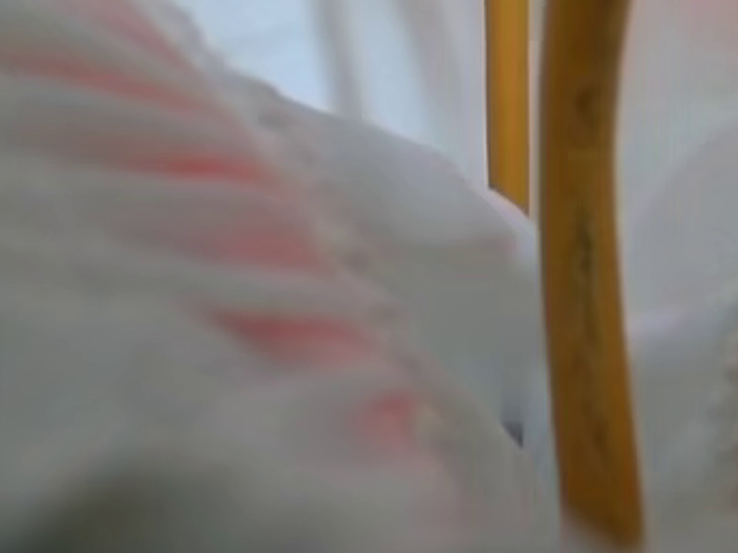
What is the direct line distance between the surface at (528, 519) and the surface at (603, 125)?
~1.7 inches
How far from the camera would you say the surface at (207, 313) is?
~3.8 inches
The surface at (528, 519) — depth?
~3.2 inches
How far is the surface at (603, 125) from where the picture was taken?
~3.7 inches
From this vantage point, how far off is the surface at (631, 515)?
~3.6 inches
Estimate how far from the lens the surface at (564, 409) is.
~3.8 inches
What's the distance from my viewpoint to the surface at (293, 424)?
~3.5 inches
